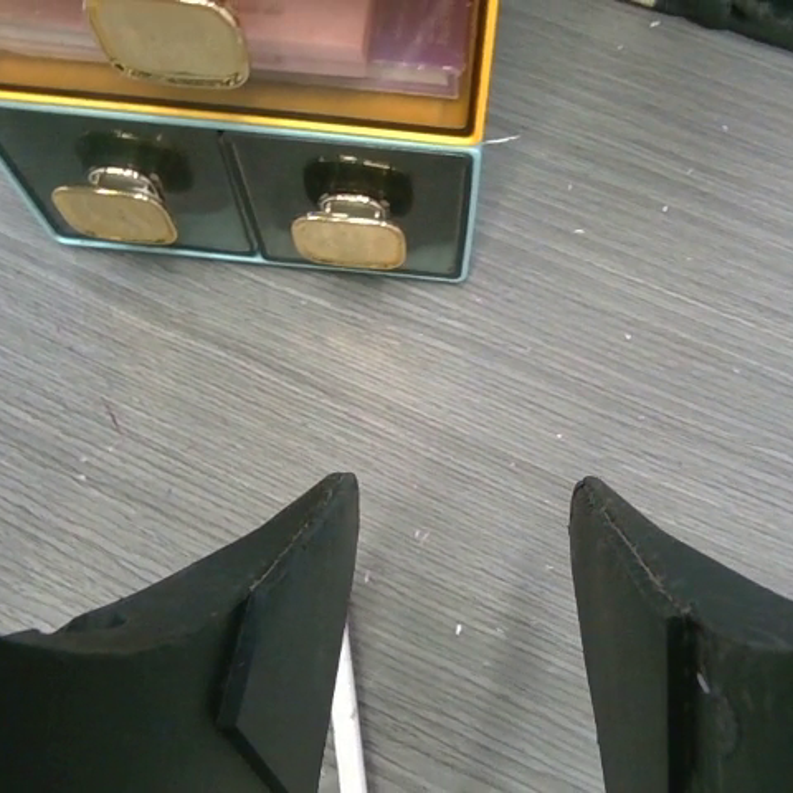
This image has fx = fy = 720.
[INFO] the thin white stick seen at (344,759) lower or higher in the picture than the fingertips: lower
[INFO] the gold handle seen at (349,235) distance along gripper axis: 118mm
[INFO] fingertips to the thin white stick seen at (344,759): 113mm
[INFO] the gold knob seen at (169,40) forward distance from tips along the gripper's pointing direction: 105mm
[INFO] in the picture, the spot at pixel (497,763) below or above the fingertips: below
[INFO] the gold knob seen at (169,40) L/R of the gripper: left
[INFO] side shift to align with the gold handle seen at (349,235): left by 39mm
